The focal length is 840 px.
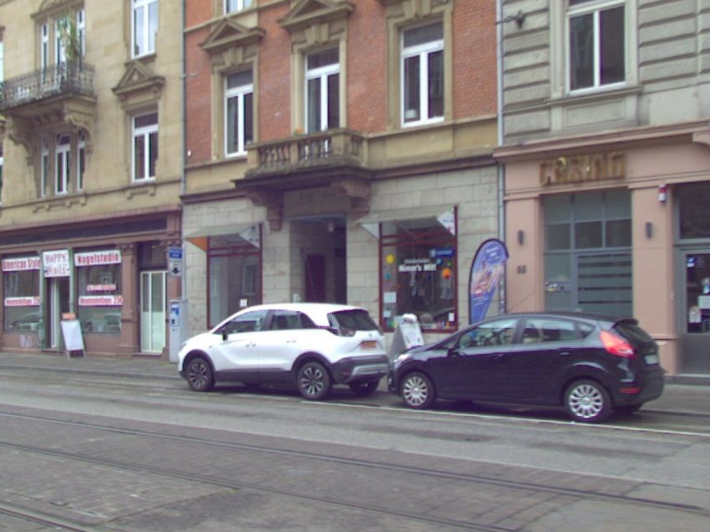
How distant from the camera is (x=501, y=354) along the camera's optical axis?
1207 cm

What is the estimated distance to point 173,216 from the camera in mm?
22202

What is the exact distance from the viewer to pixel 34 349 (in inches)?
1010

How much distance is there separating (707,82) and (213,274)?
40.8ft

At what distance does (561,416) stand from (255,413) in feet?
12.8

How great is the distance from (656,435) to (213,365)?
26.7 feet

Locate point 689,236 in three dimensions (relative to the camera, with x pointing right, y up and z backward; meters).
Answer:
(5.72, 0.50, -15.48)

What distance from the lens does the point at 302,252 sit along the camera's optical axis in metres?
20.3

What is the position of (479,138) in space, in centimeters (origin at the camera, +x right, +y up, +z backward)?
(245, 250, -1752)

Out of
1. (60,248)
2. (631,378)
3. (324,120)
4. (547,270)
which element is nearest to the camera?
(631,378)

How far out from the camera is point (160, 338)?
2292 centimetres

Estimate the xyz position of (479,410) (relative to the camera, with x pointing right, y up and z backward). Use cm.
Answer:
(163, -189, -1150)

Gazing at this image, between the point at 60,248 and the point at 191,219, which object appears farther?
the point at 60,248

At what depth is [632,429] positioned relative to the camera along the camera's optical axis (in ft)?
31.9

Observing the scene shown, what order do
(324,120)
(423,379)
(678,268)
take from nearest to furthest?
1. (423,379)
2. (678,268)
3. (324,120)

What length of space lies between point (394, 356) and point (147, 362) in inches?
404

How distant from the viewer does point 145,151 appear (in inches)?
924

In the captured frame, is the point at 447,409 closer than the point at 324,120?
Yes

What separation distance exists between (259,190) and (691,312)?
9.41m

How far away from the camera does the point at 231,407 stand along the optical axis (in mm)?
11833

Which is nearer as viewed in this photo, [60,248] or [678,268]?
[678,268]

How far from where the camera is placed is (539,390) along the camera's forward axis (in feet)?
38.5

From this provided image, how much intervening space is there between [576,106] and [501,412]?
726 centimetres
